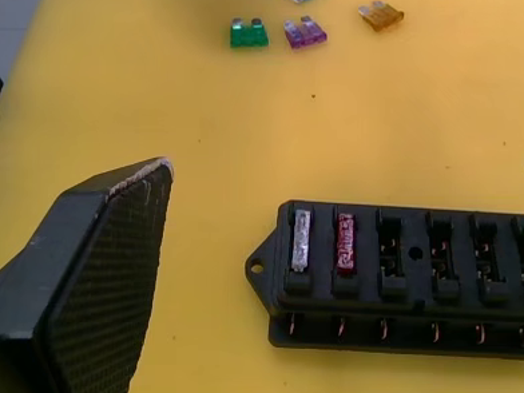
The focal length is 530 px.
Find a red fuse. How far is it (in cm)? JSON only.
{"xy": [346, 239], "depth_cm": 18.5}
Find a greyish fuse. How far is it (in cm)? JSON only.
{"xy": [301, 241], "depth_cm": 18.5}
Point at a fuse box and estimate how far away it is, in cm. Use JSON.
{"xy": [409, 274], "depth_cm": 18.5}
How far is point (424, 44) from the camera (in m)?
0.290
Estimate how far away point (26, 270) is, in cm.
6.2
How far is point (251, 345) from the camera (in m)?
0.197
